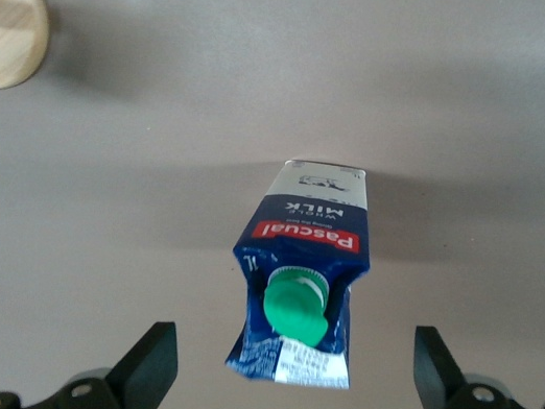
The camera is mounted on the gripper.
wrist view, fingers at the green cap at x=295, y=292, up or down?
up
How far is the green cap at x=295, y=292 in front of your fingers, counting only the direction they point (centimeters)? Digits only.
1.8
